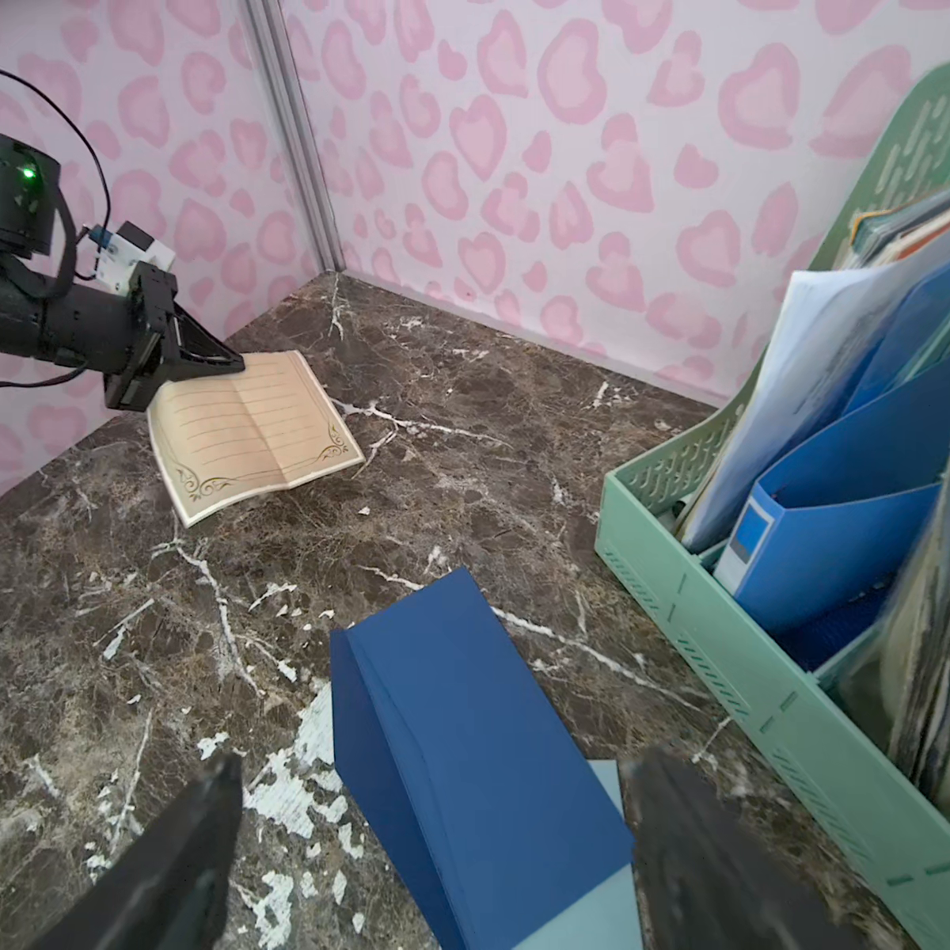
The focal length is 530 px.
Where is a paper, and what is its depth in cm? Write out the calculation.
Position in the image: (248, 433)
Edges: (158, 461), (328, 399)
Size in pixels = √((328 - 158)² + (461 - 399)²) = 181 px
Real size ≈ 15.3 cm
Distance from the camera = focal length · real size / size in pixels = 530 · 15.3 / 181 = 44.8 cm
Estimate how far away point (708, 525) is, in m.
0.328
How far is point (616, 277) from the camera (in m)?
0.559
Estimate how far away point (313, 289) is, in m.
0.785
